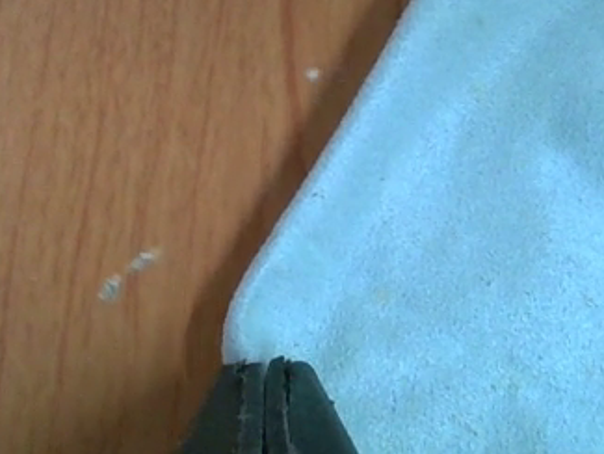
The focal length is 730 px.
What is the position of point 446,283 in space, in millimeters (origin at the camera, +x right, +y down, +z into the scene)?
(21, 8, 107)

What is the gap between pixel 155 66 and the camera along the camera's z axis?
11.1cm

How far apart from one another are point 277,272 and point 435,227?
0.080 feet

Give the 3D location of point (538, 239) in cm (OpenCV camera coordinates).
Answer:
(3.4, 0.1, 11.0)

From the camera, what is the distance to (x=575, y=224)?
0.111m

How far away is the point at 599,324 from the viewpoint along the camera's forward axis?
0.356ft

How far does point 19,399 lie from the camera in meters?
0.099

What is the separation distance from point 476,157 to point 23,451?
7.7 centimetres

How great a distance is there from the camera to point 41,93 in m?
0.108

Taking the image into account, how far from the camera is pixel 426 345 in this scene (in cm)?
10.5

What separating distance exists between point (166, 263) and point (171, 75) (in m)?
0.029

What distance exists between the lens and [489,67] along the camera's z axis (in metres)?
0.114

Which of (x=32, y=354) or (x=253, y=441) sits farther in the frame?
(x=32, y=354)

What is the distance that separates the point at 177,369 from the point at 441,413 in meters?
0.037

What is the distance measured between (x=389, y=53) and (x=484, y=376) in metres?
0.049

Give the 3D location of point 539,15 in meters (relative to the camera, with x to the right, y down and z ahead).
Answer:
(0.038, -0.034, 0.117)

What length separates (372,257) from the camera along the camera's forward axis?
10.7 cm

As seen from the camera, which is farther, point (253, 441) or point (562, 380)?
point (562, 380)

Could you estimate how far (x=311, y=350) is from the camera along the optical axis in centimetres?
10.4

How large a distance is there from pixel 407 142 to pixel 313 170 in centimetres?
1.5
